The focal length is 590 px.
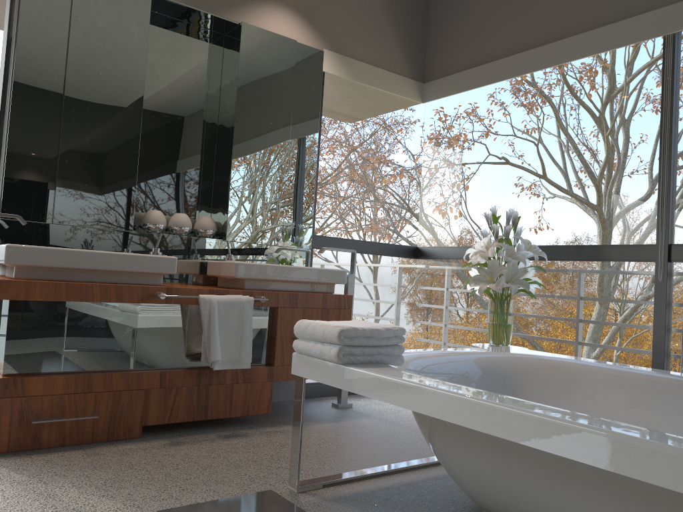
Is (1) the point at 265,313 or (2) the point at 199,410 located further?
(1) the point at 265,313

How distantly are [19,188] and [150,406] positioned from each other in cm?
123

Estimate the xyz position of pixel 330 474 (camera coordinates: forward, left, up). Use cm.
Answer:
(241, 4, -91)

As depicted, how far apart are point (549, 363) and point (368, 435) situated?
3.31 ft

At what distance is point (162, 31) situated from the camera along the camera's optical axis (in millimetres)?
3513

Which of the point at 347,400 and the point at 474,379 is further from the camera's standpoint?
the point at 347,400

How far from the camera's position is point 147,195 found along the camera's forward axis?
3.45 metres

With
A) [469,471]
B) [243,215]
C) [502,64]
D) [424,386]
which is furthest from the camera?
[502,64]

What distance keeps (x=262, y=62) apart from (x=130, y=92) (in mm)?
865

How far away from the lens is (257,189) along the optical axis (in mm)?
3626

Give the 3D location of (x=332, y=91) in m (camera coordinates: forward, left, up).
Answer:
(9.60, 0.15, 2.57)

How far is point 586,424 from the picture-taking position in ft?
4.32

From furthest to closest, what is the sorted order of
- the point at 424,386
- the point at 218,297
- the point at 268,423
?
the point at 268,423 > the point at 218,297 > the point at 424,386

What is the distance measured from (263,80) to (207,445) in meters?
2.17

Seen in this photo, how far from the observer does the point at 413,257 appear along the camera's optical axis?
14.7 feet

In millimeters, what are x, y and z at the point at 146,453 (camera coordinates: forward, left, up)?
(2526, 833, -870)

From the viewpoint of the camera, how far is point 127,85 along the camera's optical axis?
315cm

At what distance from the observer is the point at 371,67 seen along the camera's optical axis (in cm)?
421

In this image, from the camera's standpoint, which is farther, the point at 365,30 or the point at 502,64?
the point at 365,30

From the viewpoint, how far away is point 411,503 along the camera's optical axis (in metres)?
2.15

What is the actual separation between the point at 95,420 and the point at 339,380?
4.20 feet

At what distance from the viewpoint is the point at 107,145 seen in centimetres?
309

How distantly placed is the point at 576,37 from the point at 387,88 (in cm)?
132
